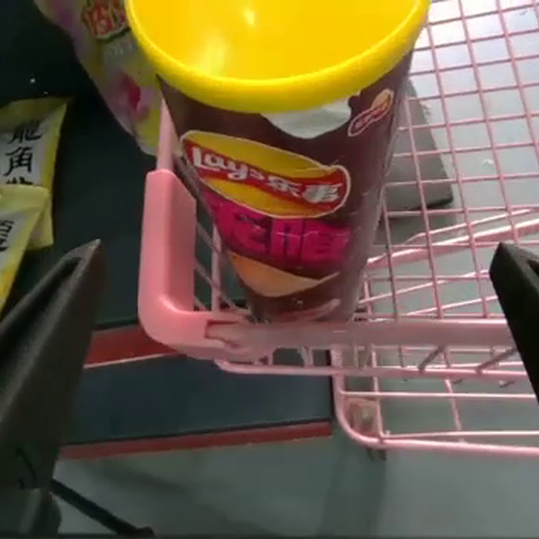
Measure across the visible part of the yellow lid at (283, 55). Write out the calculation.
Physical size ≈ 5.3 cm
Edge pixels: (147, 55), (401, 55)
Size in pixels = 401 − 147 = 254 px
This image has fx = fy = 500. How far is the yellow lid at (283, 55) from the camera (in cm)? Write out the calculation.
Depth = focal length × physical size / size in pixels = 500 × 5.3 / 254 = 10.4 cm
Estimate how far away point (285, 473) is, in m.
0.88
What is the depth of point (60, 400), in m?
0.09
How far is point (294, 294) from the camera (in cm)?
21.0
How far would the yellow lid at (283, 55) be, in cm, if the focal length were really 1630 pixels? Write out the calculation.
Depth = focal length × physical size / size in pixels = 1630 × 5.3 / 254 = 34.0 cm
